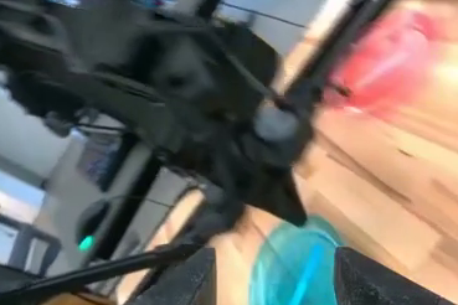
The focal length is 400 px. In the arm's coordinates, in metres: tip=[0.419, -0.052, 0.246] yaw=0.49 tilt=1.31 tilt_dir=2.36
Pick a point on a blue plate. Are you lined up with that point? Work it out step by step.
Blue plate: at (296, 293)
Where the gripper would land if it went straight down: below the picture
Gap right in the picture ≈ -0.187 m
Gap up in the picture ≈ 0.183 m
Picture right, in the arm's axes = (cos(yaw), sin(yaw)) = (cos(0.49), sin(0.49)) = (0.882, 0.471)
Picture up, in the arm's axes = (-sin(yaw), cos(yaw)) = (-0.471, 0.882)
Move = gap right × picture right + gap up × picture up = -0.187 × (0.882, 0.471) + 0.183 × (-0.471, 0.882) = (-0.251, 0.073) m
New position = tip + move = (0.419, -0.052) + (-0.251, 0.073) = (0.168, 0.021) m
Length of the move = √((-0.251)² + 0.073²) = 0.261 m
Lined up (within 0.02 m)? 0.261 ≥ 0.02, so no
